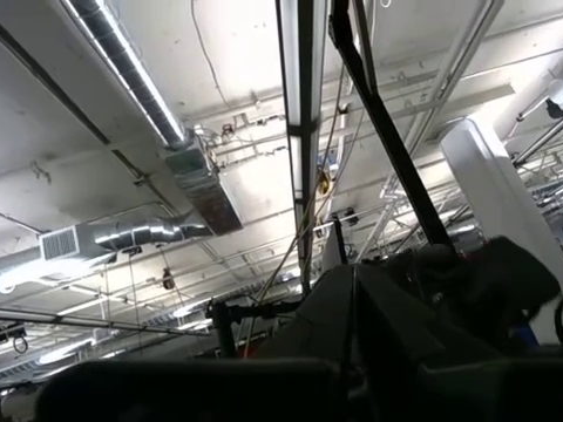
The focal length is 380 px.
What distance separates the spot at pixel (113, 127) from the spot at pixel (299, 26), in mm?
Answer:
Around 1522 mm, point to point.
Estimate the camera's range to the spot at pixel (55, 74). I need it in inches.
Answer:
The spot at pixel (55, 74) sits about 82.0 in away.
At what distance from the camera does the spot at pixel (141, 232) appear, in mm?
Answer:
About 3256 mm.
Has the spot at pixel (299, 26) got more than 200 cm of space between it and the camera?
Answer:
no
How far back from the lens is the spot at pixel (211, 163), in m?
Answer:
Depth: 2.896 m.
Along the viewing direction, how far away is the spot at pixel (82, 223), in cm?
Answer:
I'd estimate 322.8 cm.
